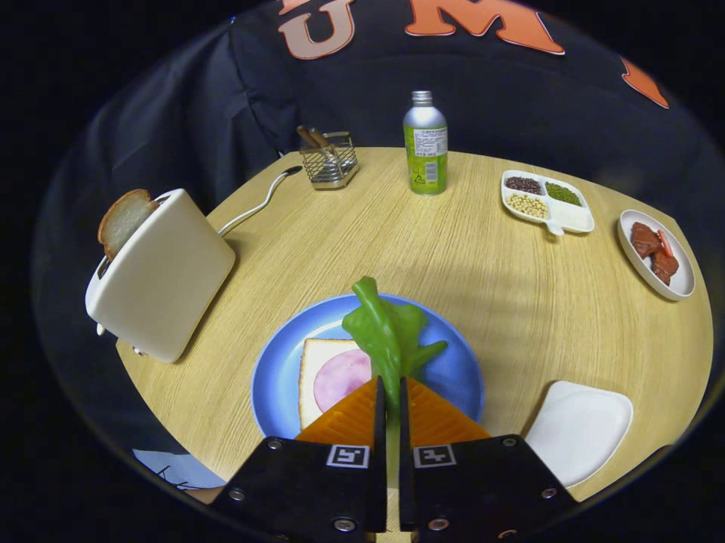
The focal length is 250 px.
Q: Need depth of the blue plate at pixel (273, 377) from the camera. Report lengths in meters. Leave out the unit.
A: 0.21
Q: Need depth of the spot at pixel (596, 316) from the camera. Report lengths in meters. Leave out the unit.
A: 0.18
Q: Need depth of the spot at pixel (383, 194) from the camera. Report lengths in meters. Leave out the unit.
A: 0.41
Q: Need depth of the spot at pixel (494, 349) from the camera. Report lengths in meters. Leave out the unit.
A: 0.20
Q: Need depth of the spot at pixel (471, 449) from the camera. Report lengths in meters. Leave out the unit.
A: 0.06
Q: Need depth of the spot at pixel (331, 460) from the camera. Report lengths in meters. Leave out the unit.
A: 0.06
